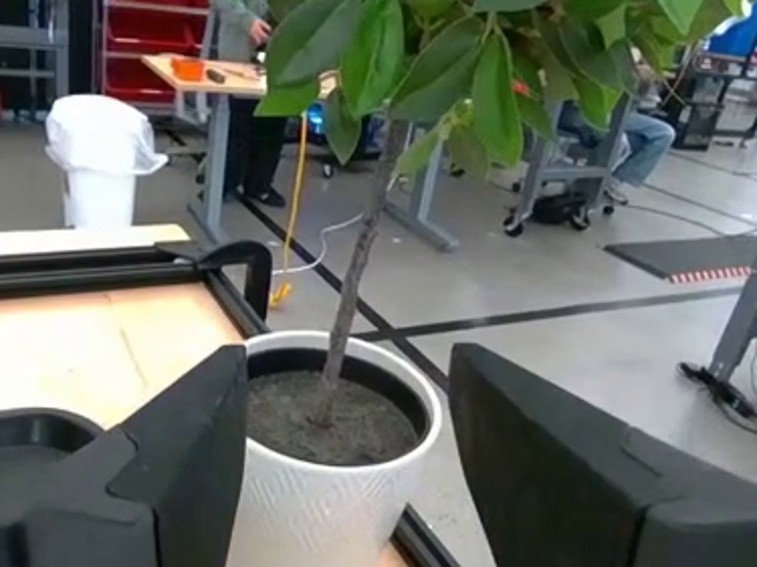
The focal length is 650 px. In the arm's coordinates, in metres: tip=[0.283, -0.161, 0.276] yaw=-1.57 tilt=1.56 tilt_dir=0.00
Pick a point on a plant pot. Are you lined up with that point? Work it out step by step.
Plant pot: pixel (317, 513)
Where the gripper would land if lowered vertically: below the image
Offset right in the image ≈ 0.027 m
Offset up in the image ≈ 0.158 m
Image right, in the arm's axes = (cos(yaw), sin(yaw)) = (cos(-1.57), sin(-1.57)) = (0.001, -1.000)
Image up, in the arm's axes = (-sin(yaw), cos(yaw)) = (1.000, 0.001)
Move = offset right · image right + offset up · image up = 0.027 · (0.001, -1.000) + 0.158 · (1.000, 0.001) = (0.158, -0.027) m
New position = tip + move = (0.283, -0.161) + (0.158, -0.027) = (0.441, -0.188) m
Distance to move = √(0.158² + (-0.027)²) = 0.160 m
Lined up (within 0.02 m)? 0.160 ≥ 0.02, so no
